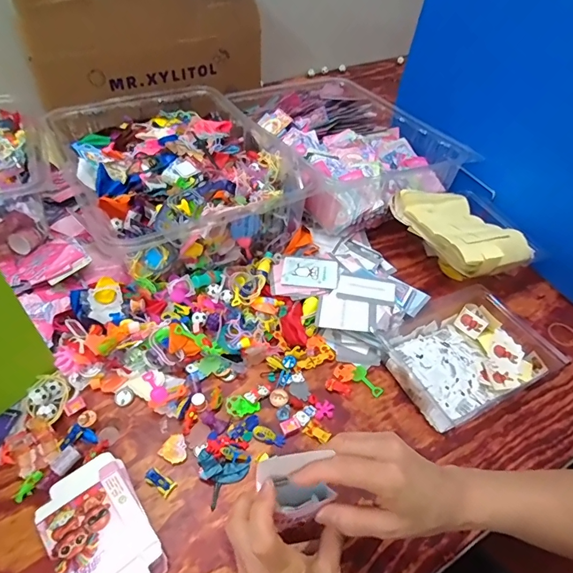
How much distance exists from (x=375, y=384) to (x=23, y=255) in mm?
595

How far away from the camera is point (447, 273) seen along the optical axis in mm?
726

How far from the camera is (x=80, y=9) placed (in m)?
0.767

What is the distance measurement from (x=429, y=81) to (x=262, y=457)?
954 millimetres

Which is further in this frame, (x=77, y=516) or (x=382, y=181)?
(x=382, y=181)

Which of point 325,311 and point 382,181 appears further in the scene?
point 382,181

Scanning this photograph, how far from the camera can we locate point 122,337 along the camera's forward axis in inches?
22.42

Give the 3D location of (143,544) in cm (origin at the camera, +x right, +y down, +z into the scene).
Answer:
(-14.0, 25.3, 40.7)

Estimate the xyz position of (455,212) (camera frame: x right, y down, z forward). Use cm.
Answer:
(30.4, -13.4, 74.8)

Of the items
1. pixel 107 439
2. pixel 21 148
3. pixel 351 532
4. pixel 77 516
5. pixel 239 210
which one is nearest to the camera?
pixel 351 532

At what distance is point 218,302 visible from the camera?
0.640 meters

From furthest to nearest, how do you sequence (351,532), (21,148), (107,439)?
(21,148) > (107,439) > (351,532)

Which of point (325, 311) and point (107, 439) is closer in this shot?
point (107, 439)

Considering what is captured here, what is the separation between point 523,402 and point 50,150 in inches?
34.79

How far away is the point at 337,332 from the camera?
61.3 cm

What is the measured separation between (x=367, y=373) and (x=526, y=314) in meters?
0.309

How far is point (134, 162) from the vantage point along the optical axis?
677 mm

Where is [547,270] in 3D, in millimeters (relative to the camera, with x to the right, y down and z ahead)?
(450, -27, 718)

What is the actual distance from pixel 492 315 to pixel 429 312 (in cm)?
8.8

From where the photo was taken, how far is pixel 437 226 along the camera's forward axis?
0.673 metres

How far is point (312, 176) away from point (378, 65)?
3.650ft

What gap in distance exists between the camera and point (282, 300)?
2.145ft

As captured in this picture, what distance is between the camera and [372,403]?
0.548 m
